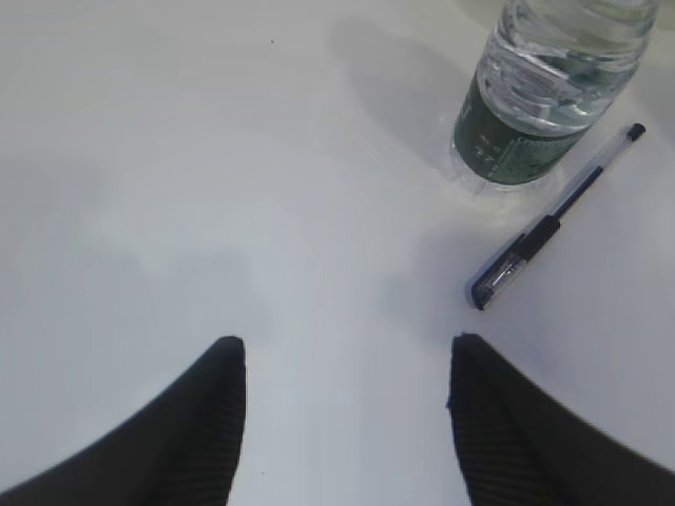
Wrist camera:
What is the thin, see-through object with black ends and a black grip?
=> It is a pen.
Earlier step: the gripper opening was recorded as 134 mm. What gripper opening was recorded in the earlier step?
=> The recorded gripper opening was 134 mm.
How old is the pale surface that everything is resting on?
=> The photo doesn't show how old the surface is, so I can't tell.
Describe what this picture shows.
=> A clear bottle with a dark green label and a pen are on a pale surface, with two black gripper fingers at the bottom edge.
How far forward, along the gripper's axis, is the bottle at 548,95 from the tips of the jaws?
=> 0.112 meters forward.
